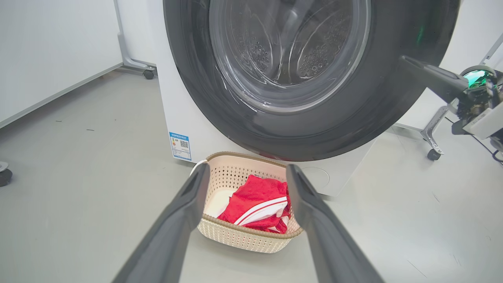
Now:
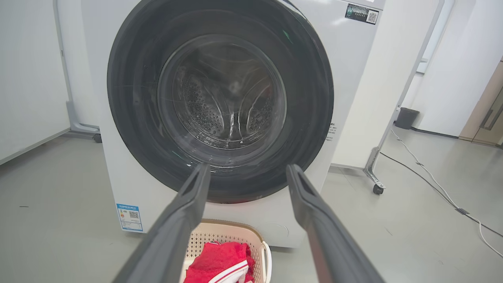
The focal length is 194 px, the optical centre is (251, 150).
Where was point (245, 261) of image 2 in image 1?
[285, 198]
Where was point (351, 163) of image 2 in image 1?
[408, 123]
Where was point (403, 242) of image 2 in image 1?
[450, 211]
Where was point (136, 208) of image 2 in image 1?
[187, 138]
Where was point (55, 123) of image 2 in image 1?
[110, 57]
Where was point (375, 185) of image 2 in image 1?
[432, 150]
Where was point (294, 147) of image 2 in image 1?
[357, 86]
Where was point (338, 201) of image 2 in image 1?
[385, 160]
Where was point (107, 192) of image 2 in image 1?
[159, 124]
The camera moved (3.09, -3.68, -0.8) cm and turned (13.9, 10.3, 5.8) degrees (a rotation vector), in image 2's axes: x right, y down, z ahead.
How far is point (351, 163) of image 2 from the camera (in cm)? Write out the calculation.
Match in image 1: (408, 123)
Lens distortion: small
Without the rotation = (408, 123) rotated by (-13.9, -10.3, -5.8) degrees = (355, 159)
Shift in x = 355 − 351 = 4 px, too small to triangulate
Depth by eye ≈ 114.0 cm
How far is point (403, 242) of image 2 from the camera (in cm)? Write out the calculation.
Match in image 1: (450, 211)
Lens distortion: too large to triangulate
Depth by eye ≈ 73.9 cm
